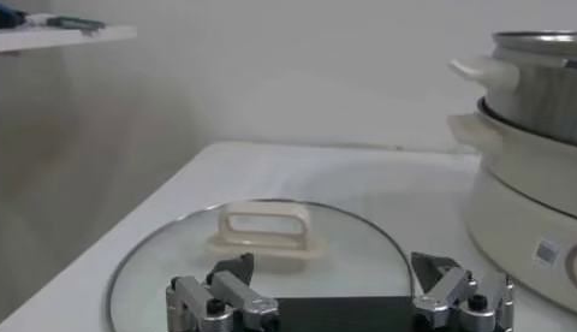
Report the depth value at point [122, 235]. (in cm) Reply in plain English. The depth of point [122, 235] is 46.7 centimeters.
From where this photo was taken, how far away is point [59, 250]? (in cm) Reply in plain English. The range from the camera to point [59, 250] is 101.1 centimeters.
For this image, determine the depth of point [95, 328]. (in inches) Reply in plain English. From where the picture was taken, point [95, 328] is about 12.9 inches away.
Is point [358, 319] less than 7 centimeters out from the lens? no
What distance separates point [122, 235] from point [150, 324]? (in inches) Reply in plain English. From point [122, 235] to point [150, 324] it is 6.5 inches.
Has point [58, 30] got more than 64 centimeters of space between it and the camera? no
